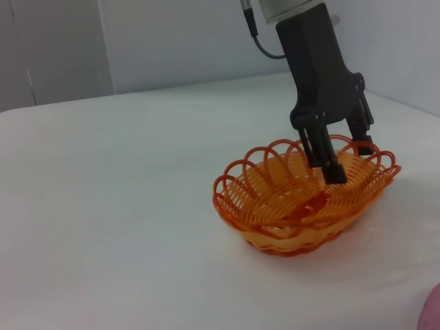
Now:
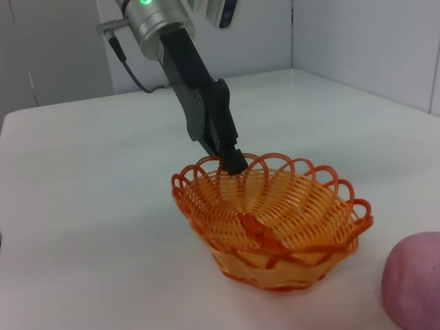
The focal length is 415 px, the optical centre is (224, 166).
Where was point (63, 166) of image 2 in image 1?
[52, 172]
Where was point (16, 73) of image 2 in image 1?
[14, 70]
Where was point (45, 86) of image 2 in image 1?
[44, 84]
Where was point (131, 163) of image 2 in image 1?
[126, 171]
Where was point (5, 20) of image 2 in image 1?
[4, 15]
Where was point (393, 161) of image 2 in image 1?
[417, 175]
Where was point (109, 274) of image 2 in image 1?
[91, 306]
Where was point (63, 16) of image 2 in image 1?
[64, 11]
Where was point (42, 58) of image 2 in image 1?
[41, 54]
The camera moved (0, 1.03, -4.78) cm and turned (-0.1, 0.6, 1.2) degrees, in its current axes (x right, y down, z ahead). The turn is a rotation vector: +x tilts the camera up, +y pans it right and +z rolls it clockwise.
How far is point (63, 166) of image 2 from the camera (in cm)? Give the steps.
Match in image 1: (52, 172)
Lens distortion: small
Without the rotation = (52, 172) rotated by (0.1, -0.6, -1.2) degrees = (47, 175)
Disparity in x = 47 - 63 = -16 px
Pixels from centre = 47 - 224 = -177 px
Depth = (focal length * move right - pixels from centre * move ahead) / disparity = (415 * 0 - (-177) * (-4.78)) / (-16) = (0 - 846.06) / (-16) = -846.06 / (-16) = 52.9 cm
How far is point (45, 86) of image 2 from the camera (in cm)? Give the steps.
Match in image 1: (44, 84)
Lens distortion: small
Without the rotation = (44, 84) rotated by (0.1, -0.6, -1.2) degrees = (37, 87)
Disparity in x = 37 - 45 = -8 px, too small to triangulate
Depth by eye ~ 111.4 cm
